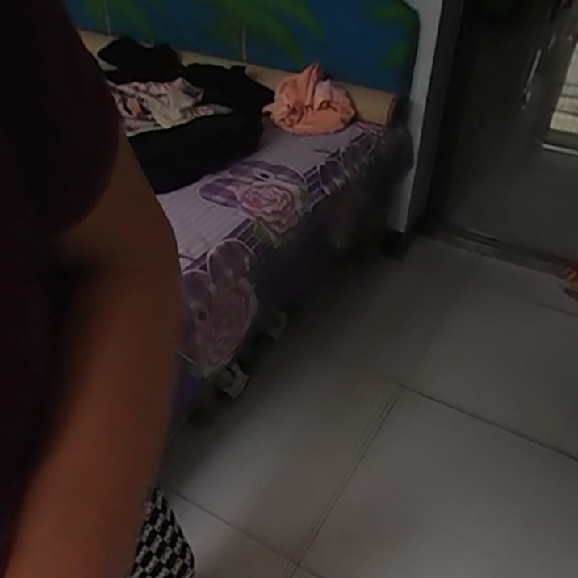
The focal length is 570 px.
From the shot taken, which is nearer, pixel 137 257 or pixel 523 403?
pixel 137 257

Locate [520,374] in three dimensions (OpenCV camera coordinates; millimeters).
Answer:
(723, 266, 1795)

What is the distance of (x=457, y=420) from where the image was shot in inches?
61.98

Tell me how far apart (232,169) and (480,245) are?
4.153 ft

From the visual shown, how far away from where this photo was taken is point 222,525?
1257 millimetres

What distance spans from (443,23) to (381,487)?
4.169 feet

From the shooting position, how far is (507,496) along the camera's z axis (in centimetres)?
146.2

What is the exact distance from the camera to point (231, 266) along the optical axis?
117.5 centimetres

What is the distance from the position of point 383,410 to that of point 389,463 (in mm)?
150

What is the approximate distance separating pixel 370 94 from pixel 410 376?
864 millimetres

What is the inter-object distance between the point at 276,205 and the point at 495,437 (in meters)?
0.846

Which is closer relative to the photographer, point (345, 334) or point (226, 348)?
point (226, 348)

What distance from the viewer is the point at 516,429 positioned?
1629 mm

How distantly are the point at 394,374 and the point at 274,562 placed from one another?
2.261 feet

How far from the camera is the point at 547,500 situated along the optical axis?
1410mm

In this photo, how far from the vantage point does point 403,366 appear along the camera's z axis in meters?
1.768

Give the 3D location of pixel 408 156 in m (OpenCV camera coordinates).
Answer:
(0.397, -0.440, 1.902)

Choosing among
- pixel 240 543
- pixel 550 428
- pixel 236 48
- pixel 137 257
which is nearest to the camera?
pixel 137 257

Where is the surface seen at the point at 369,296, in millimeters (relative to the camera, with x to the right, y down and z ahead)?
(256, 24, 1828)

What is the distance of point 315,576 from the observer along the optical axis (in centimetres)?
118.2

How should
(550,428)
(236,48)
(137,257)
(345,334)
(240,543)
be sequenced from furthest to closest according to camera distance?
(236,48) > (345,334) > (550,428) > (240,543) > (137,257)

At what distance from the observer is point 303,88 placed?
1728mm

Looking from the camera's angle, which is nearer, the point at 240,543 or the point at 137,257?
the point at 137,257
